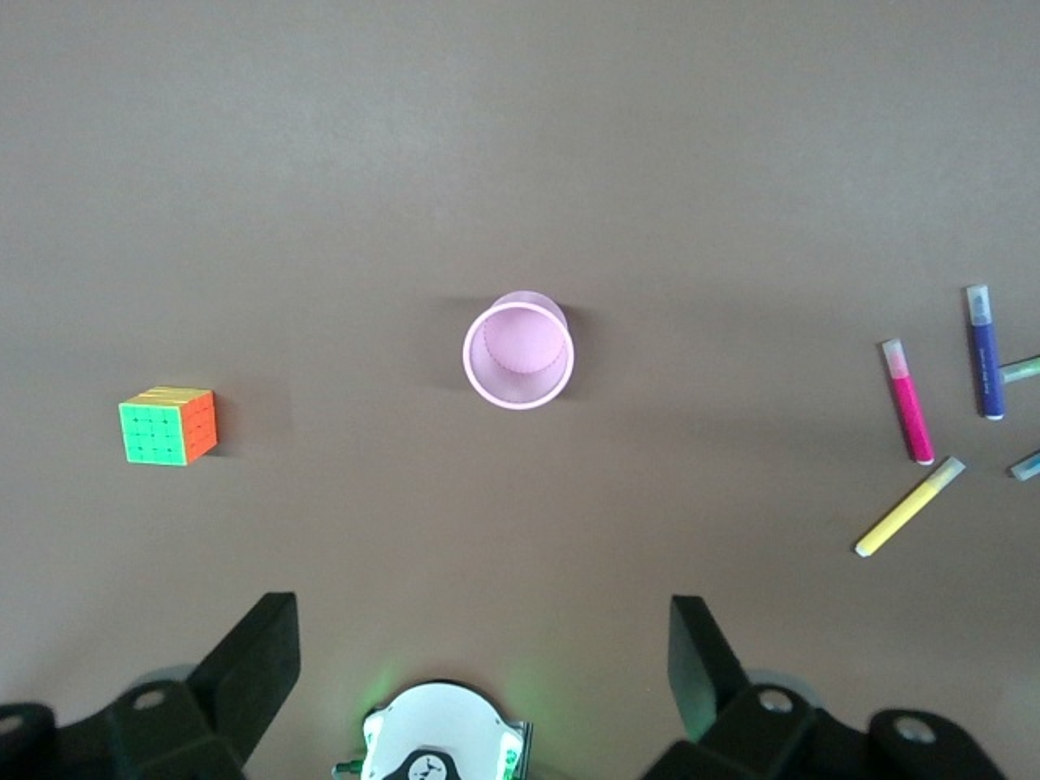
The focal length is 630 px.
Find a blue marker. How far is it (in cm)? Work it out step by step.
Location: (983, 333)
Edges: (975, 287), (996, 420)
Apparent span = sqrt((996 - 975)**2 + (420 - 287)**2) = 135 px
Real span ~ 13.0 cm
Depth = focal length * real span / apparent span = 630 * 13.0 / 135 = 60.7 cm
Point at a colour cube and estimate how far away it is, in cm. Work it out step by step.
Location: (168, 421)
Edges: (169, 387), (169, 463)
Apparent span = 463 - 387 = 76 px
Real span ~ 7.7 cm
Depth = focal length * real span / apparent span = 630 * 7.7 / 76 = 63.8 cm
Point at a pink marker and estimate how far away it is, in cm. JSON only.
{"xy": [912, 413], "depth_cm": 59.7}
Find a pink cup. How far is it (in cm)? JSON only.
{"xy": [517, 348], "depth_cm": 59.9}
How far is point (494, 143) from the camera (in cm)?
55.6
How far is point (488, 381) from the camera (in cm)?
54.9
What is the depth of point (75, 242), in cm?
60.2
